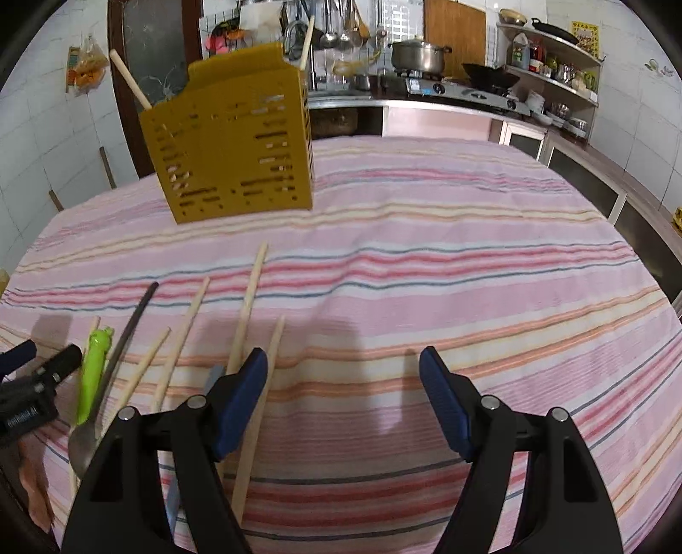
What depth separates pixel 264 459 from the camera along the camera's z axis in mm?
95

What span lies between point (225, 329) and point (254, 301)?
2.5 cm

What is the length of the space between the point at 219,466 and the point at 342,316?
0.346 ft

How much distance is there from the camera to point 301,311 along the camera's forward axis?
15.3cm

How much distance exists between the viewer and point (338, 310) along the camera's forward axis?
152 mm

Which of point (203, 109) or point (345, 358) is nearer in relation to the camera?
point (345, 358)

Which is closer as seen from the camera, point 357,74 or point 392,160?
point 392,160

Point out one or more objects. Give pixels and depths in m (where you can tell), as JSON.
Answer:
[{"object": "dark stick", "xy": [128, 332], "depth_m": 0.138}, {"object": "green-handled spoon", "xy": [91, 375]}, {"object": "pink striped cloth", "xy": [426, 255], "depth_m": 0.180}, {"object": "yellow slotted utensil holder", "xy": [232, 149], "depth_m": 0.190}]

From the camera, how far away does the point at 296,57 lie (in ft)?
3.085

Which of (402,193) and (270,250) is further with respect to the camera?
(402,193)

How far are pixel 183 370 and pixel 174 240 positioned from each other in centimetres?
14.2

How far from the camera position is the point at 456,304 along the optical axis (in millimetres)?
150

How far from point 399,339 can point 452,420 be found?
0.066 meters

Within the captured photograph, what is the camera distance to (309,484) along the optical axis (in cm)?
8.7

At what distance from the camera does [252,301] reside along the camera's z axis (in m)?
0.158

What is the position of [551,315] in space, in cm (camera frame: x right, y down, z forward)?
(14.4, 2.4, 13.7)

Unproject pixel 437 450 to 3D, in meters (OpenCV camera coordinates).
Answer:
(0.043, 0.077, 0.095)

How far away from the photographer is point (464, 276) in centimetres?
16.5
